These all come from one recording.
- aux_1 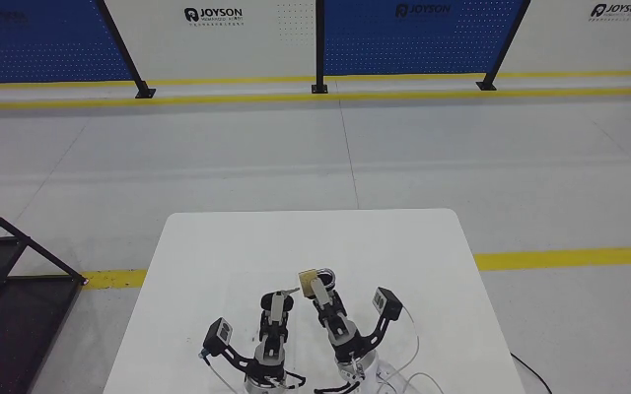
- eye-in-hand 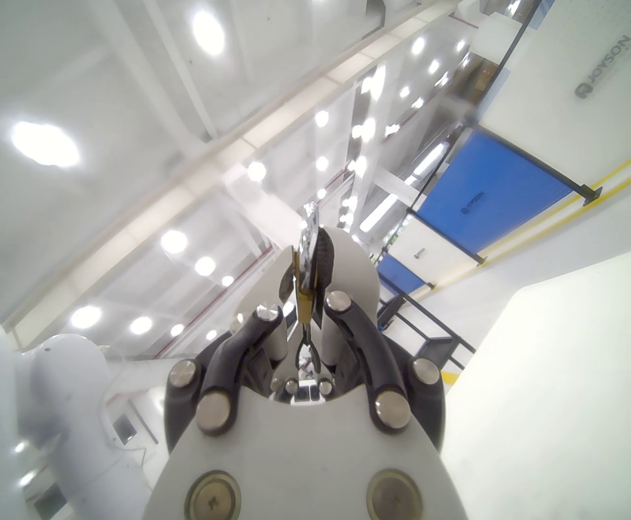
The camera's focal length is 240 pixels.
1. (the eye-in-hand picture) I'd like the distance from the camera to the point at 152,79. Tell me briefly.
The scene depth at the point at 152,79 is 1.81 m.
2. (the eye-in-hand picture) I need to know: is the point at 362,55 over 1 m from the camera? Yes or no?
yes
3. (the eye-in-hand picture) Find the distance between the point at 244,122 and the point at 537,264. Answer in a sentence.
Measured point to point, the point at 244,122 and the point at 537,264 are 3.15 m apart.
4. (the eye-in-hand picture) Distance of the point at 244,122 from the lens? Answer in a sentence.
The z-distance from the camera to the point at 244,122 is 2.67 m.
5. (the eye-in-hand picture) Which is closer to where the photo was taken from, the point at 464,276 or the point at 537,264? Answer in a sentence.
Looking at the point at 464,276 and the point at 537,264, the camera sits closer to the point at 537,264.
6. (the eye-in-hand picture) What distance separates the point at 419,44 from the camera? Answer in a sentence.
The distance between the lens and the point at 419,44 is 3.26 m.
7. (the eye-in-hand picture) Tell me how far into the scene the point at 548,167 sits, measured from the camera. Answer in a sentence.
The z-distance from the camera to the point at 548,167 is 1.78 m.
